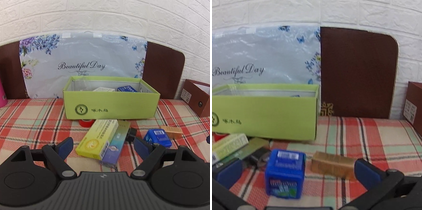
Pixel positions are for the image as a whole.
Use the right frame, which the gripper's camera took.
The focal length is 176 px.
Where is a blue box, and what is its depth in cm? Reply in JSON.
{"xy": [284, 174], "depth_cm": 22.4}
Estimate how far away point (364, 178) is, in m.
0.109
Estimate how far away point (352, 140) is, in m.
0.371
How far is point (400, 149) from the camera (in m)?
0.325
